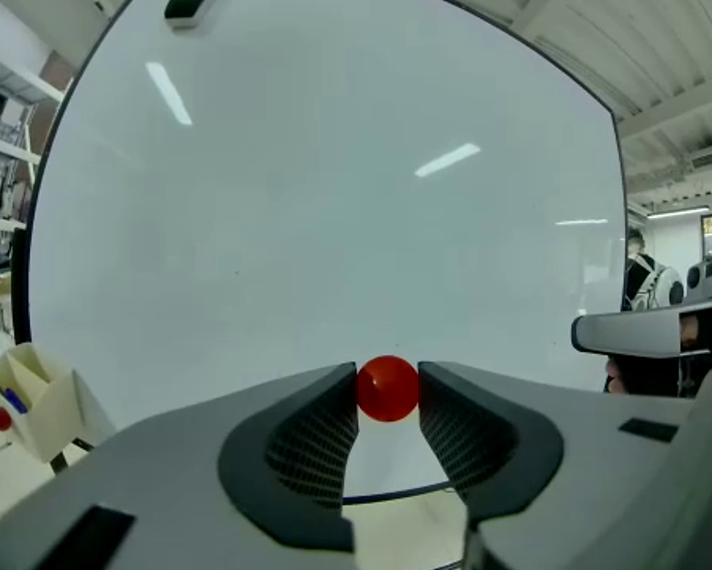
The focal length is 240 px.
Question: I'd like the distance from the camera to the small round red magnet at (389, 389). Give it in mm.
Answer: Estimated at 110 millimeters.

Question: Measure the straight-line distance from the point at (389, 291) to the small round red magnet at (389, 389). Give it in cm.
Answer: Around 18.1 centimeters.

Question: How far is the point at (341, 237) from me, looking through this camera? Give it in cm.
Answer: The camera is 26.7 centimeters from the point at (341, 237).

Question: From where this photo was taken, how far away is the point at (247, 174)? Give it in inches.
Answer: 9.5 inches.

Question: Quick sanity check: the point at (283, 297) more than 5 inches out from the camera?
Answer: Yep.

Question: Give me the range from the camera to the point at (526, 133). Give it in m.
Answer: 0.291 meters, roughly.

